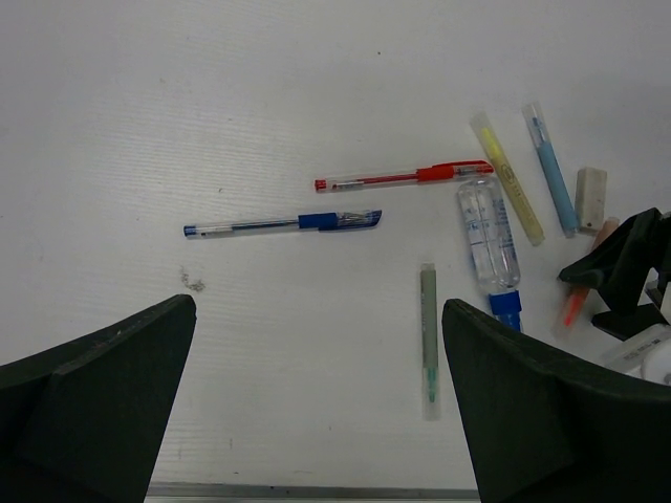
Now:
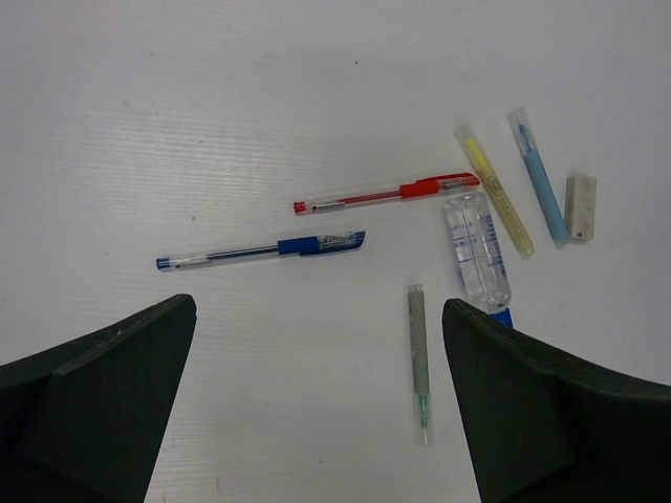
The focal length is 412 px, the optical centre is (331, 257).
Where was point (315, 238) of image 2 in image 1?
[334, 214]
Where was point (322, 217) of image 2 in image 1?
[341, 195]
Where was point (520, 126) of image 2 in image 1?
[534, 119]
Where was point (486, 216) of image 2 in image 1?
[499, 200]
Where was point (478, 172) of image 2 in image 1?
[492, 160]
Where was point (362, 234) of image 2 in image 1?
[378, 213]
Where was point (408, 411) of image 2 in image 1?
[417, 385]
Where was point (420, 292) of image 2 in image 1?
[433, 271]
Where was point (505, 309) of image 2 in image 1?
[515, 291]
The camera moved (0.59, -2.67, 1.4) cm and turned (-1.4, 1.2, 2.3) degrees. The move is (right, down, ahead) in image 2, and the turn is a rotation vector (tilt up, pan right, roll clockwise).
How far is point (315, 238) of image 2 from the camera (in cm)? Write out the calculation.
Match in image 1: (334, 214)
Lens distortion: small
Corrected for the turn = (334, 214) rotated by (1.4, -1.2, -2.3) degrees = (323, 204)
Shift in y = 204 - 238 = -34 px
Pixels from centre = 204 - 257 = -53 px
Depth = (focal length * move down - pixels from centre * move ahead) / shift = (412 * (-2.67) - (-53) * 1.4) / (-34) = (-1100.04 - (-74.2)) / (-34) = -1025.84 / (-34) = 30.2 cm
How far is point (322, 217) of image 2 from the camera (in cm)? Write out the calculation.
Match in image 1: (341, 195)
Lens distortion: small
Corrected for the turn = (341, 195) rotated by (1.4, -1.2, -2.3) degrees = (330, 185)
Shift in y = 185 - 217 = -32 px
Pixels from centre = 185 - 257 = -72 px
Depth = (focal length * move down - pixels from centre * move ahead) / shift = (412 * (-2.67) - (-72) * 1.4) / (-32) = (-1100.04 - (-100.8)) / (-32) = -999.24 / (-32) = 31.2 cm
